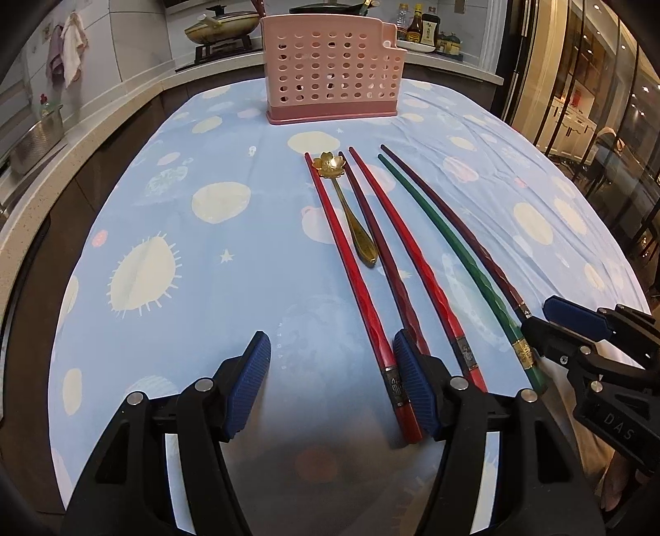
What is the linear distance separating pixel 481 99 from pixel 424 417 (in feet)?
4.017

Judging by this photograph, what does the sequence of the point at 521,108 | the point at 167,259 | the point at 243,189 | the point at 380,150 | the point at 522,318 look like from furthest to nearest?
the point at 521,108 → the point at 380,150 → the point at 243,189 → the point at 167,259 → the point at 522,318

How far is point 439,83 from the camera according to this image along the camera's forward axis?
716 mm

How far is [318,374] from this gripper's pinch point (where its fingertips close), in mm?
24

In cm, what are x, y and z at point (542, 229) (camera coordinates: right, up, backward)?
(20.7, 3.7, -18.2)

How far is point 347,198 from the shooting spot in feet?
0.615

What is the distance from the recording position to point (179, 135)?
0.277 m

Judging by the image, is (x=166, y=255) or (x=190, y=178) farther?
(x=190, y=178)

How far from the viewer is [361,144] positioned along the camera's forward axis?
242 mm

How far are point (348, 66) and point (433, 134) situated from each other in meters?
0.139

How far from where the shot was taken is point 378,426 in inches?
3.86

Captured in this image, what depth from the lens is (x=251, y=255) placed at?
153 millimetres

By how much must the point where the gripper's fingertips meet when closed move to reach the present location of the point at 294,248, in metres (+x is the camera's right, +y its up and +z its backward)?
(-0.022, 0.047, -0.027)

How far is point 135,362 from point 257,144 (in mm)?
230

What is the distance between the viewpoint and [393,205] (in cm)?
18.3

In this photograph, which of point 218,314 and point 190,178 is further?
point 190,178

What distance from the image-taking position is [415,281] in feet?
0.474

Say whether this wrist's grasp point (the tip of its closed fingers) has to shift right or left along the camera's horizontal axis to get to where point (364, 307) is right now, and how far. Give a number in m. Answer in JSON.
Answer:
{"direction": "right", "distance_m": 0.019}

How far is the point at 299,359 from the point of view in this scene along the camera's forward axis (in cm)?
11.8

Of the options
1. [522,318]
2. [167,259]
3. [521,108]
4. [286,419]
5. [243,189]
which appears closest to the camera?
[286,419]

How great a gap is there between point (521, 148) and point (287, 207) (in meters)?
0.405

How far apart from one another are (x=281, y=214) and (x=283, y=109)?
183mm

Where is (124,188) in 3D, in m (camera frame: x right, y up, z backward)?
(-0.232, 0.089, -0.205)

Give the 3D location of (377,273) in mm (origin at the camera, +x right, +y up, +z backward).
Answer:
(28, -4, -148)

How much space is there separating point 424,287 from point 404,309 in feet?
0.072

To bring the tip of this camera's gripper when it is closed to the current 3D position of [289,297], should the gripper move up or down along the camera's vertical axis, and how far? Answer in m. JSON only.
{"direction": "up", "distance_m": 0.018}

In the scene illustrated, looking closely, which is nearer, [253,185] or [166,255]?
[166,255]
